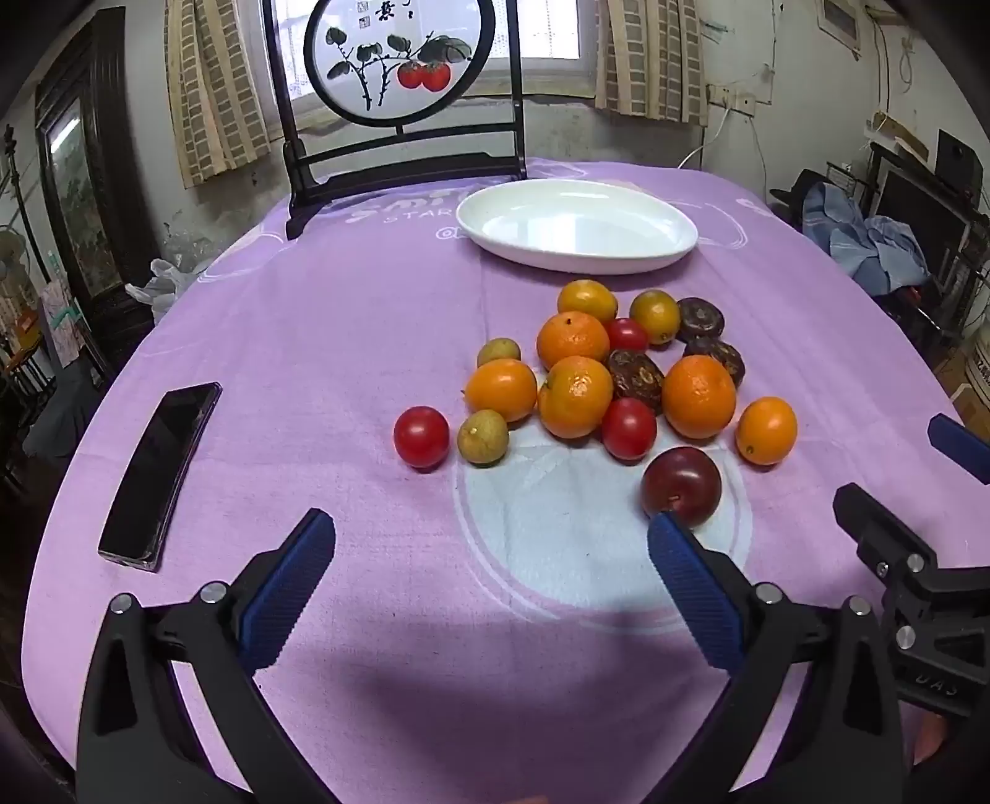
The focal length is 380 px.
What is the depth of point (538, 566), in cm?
15.7
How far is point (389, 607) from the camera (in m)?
0.147
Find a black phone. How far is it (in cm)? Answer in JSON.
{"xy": [173, 450], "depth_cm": 20.5}
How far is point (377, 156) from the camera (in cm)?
96.0
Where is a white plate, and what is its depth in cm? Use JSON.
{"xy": [558, 224], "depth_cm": 39.4}
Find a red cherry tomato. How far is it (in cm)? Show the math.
Location: (421, 433)
Endpoints: (421, 406), (421, 469)
Span in pixels = 469 − 406 = 63 px
True span ≈ 3.1 cm
Distance = focal length × true span / span in pixels = 380 × 3.1 / 63 = 18.7 cm
